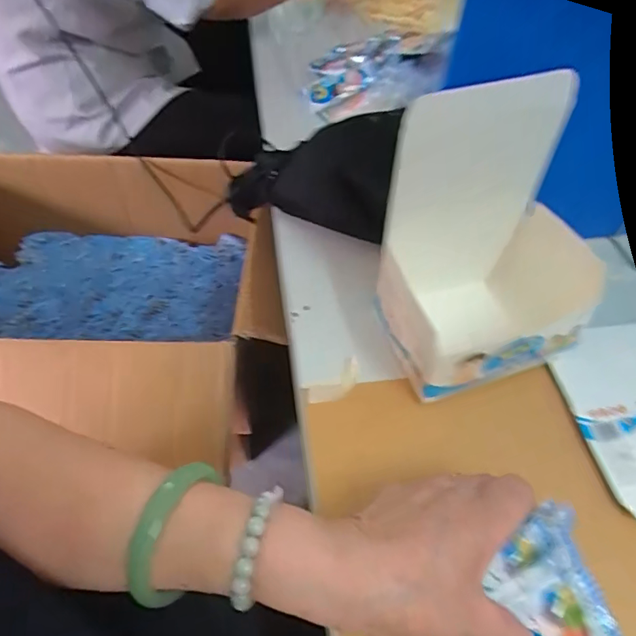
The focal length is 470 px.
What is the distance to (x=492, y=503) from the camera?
26.4 cm

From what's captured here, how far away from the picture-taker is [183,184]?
0.797 meters

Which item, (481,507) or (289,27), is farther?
(289,27)

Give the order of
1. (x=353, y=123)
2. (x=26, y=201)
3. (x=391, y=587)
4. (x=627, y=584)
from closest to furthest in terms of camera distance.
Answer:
(x=391, y=587) < (x=627, y=584) < (x=353, y=123) < (x=26, y=201)

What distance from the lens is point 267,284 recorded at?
55.3 centimetres

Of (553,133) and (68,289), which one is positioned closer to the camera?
(553,133)

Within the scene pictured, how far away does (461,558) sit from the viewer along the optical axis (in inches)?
9.40

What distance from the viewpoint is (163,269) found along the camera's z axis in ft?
2.733

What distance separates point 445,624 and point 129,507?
0.171 meters

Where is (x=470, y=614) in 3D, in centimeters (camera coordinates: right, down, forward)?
(7.6, 14.7, 23.5)

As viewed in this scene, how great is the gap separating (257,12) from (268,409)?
60.8 centimetres

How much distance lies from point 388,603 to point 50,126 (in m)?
0.921

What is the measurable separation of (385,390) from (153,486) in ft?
0.628

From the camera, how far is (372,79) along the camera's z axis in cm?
62.1

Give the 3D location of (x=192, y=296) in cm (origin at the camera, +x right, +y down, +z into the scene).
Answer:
(-20.9, -3.7, 79.1)

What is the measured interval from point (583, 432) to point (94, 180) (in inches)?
30.12

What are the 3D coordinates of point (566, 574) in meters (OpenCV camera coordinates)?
(0.141, 0.146, 0.270)

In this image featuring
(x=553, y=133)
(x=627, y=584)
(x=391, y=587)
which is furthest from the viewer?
(x=553, y=133)

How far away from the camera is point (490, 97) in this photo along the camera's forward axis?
0.317m

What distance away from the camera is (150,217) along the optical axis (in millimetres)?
832

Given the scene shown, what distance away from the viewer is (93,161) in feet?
2.405

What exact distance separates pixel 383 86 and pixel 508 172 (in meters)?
0.307

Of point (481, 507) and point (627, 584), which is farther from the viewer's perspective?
point (627, 584)
